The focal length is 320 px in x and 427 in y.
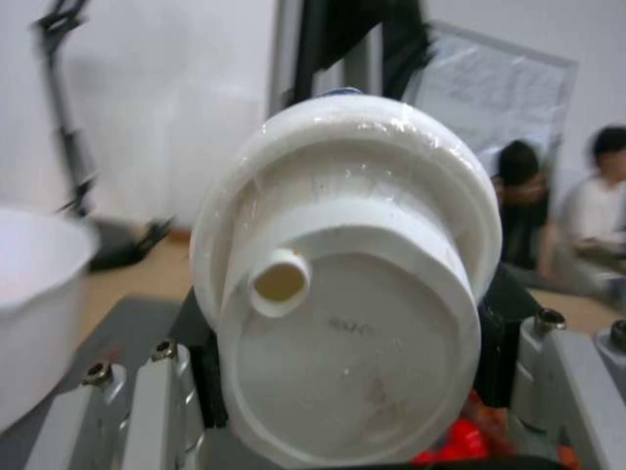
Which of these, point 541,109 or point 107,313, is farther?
point 541,109

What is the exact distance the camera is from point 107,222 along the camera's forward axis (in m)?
0.631

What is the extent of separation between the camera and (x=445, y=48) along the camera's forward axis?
2426 millimetres

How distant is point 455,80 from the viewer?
248.3 cm

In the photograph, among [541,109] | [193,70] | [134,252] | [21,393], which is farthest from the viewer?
[541,109]

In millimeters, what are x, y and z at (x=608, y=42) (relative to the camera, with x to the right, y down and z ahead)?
(2471, -1223, 2636)

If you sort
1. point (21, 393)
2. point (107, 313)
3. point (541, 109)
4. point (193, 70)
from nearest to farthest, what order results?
point (21, 393)
point (107, 313)
point (193, 70)
point (541, 109)

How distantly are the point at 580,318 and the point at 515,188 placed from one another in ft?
4.079

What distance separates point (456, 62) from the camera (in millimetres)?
2458

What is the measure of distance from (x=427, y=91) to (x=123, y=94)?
2342mm

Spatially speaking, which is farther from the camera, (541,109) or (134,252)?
(541,109)

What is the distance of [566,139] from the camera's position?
276.5 cm

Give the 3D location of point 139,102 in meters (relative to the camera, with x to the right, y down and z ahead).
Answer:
(-0.330, -0.196, 0.611)

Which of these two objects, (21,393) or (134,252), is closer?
(21,393)

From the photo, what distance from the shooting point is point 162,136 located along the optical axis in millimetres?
628

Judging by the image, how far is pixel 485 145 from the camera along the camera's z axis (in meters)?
2.635

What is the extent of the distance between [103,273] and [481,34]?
9.306ft

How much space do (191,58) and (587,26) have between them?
3.345 metres

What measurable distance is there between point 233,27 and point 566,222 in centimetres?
226.7

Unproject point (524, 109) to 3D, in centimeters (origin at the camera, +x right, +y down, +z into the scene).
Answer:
(176.8, -79.8, 262.3)

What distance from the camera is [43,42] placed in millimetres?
485

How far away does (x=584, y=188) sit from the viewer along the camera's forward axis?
6.475 ft

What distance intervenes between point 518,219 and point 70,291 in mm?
2196
